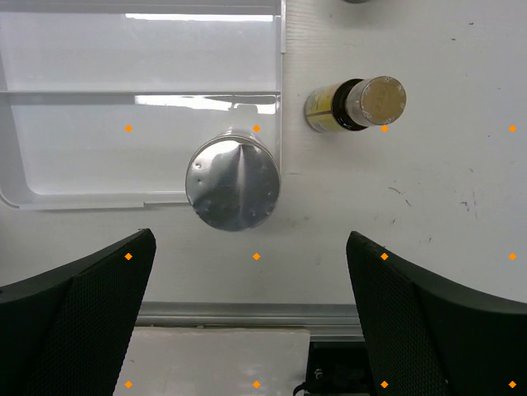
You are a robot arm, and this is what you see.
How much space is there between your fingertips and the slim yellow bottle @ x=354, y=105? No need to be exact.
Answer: About 11 cm.
